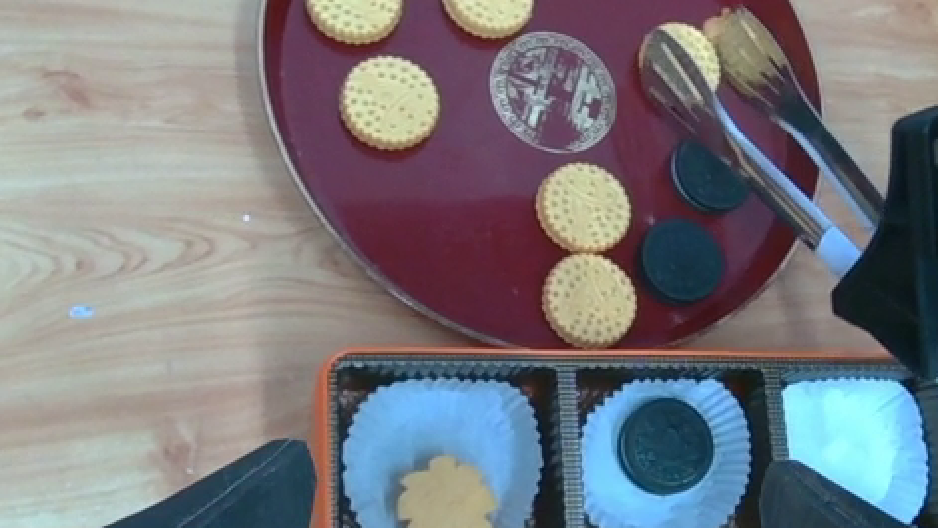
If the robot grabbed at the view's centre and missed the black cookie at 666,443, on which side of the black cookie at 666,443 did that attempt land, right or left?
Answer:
Left.
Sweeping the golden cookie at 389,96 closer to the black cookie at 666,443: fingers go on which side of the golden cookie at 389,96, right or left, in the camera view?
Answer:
Left.
